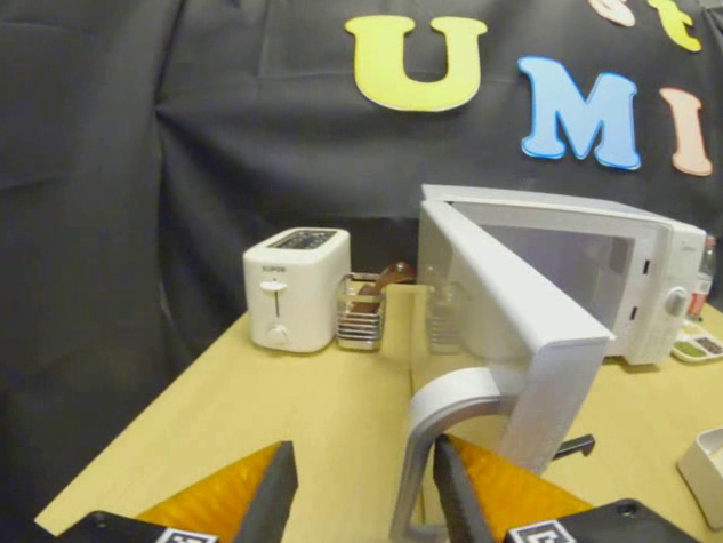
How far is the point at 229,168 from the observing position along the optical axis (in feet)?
2.74

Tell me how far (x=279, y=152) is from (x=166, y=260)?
452mm

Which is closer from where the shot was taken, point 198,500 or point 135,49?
point 198,500

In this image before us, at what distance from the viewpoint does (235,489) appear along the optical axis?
0.302ft

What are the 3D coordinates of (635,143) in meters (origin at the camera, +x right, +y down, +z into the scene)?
(0.760, -0.410, 0.744)

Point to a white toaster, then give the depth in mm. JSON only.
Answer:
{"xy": [295, 287], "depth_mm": 535}

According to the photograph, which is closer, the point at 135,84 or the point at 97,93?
the point at 97,93

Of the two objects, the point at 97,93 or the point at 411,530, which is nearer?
the point at 411,530

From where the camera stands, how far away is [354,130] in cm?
80.4

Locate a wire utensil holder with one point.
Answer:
(363, 308)

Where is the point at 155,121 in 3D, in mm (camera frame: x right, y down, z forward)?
(-523, -441, 759)

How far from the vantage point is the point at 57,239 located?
0.53 metres

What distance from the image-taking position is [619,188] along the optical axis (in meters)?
0.79

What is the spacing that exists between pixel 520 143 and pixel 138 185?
93.4cm

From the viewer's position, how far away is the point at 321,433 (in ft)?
1.28

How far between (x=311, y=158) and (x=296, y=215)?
162mm

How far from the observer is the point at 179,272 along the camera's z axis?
0.93m

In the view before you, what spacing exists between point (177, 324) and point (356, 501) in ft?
2.85

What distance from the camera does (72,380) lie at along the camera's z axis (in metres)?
0.55
